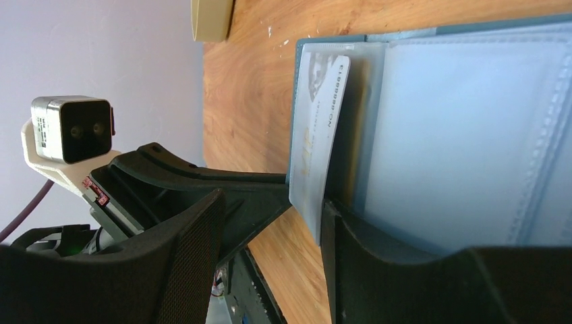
The lateral shift required before the jaws line up with the whitish VIP card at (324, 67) is 0.9 in to the right.
The approach depth from the fingertips to the whitish VIP card is about 1.0 in.
